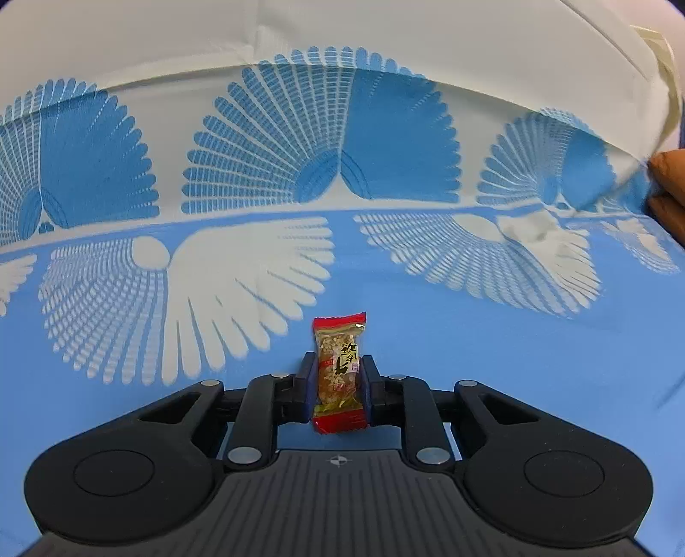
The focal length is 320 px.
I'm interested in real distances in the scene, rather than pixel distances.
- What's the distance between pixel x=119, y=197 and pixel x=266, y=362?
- 21.1 centimeters
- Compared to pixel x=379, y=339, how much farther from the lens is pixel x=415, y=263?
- 5.7 centimeters
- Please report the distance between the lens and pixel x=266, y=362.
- 16.8 centimeters
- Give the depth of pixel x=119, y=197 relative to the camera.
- 23.2 centimeters
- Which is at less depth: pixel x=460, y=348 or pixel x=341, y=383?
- pixel x=341, y=383
